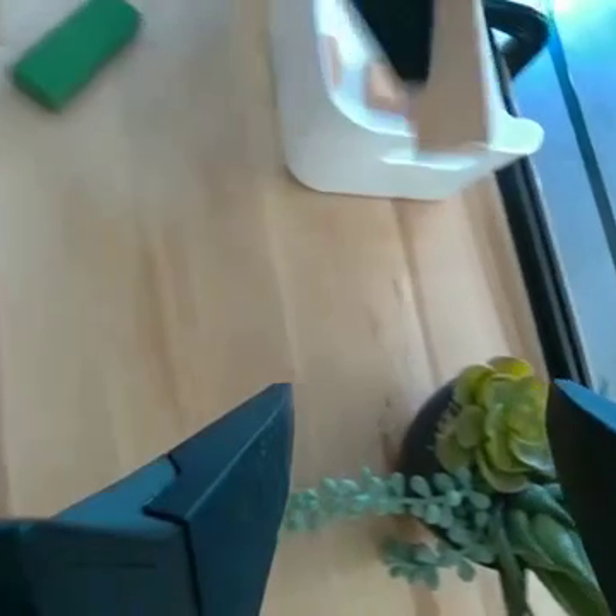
Relative to my gripper, is the green block on the left or the right? left
need to line up on the potted plant, how much each way
In cm, please. Leave out the unit. Count left and up as positive. [-3.6, -11.9]
gripper pushed 6cm where it points... still short of the potted plant? Yes.
Robot self-check: advance 9cm in gripper direction; still short of the green block? Yes.
